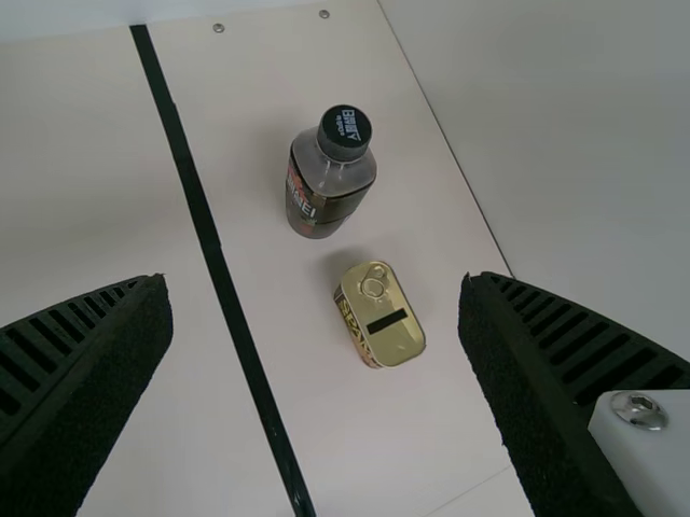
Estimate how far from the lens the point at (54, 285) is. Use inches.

Around 15in.

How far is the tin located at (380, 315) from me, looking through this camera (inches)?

Around 16in.

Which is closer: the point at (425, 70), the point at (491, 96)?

The point at (491, 96).

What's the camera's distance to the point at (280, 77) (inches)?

Around 20in.

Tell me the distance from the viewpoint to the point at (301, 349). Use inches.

Around 16in.

